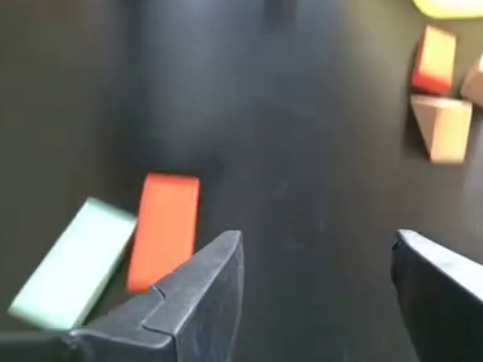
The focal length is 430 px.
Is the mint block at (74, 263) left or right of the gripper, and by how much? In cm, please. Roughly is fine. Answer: Left 11 centimetres.
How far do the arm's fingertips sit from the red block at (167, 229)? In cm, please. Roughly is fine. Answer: 14 centimetres.
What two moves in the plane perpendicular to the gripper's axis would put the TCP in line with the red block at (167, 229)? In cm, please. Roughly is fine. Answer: Left 7 centimetres, down 5 centimetres.
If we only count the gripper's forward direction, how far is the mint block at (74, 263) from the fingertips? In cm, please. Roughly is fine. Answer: 8 centimetres.
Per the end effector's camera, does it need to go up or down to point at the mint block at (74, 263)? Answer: Down.
